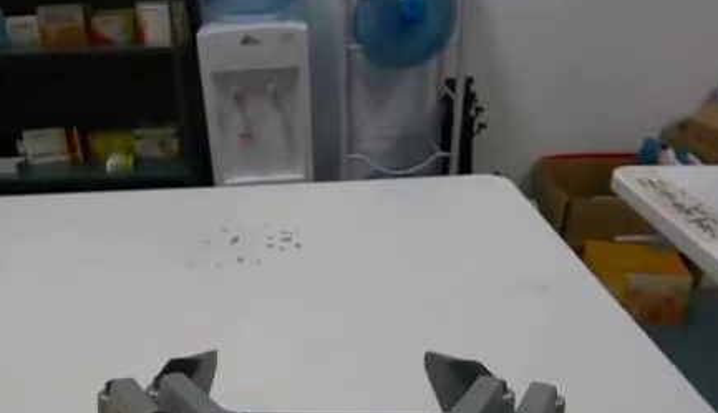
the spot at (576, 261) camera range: 0.53 m
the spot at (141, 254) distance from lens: 0.54 m
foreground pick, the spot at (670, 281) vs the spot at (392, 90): the spot at (670, 281)
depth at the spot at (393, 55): 1.49 m
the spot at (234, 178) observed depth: 1.61 m
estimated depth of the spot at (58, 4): 1.70 m
